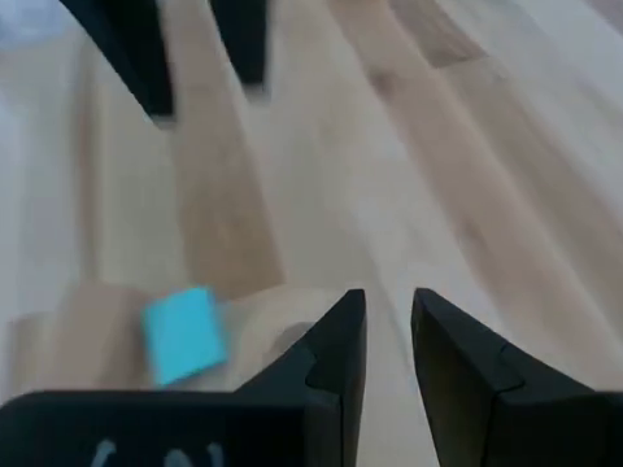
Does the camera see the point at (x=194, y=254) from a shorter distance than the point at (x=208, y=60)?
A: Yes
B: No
A: Yes

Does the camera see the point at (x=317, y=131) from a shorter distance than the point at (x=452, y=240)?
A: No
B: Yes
A: No

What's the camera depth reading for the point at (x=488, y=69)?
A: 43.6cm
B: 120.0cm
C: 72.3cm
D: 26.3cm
D: 26.3cm

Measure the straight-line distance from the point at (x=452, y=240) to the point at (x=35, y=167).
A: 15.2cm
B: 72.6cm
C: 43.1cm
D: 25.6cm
D: 25.6cm

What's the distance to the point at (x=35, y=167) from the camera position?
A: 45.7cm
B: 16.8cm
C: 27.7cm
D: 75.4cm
C: 27.7cm

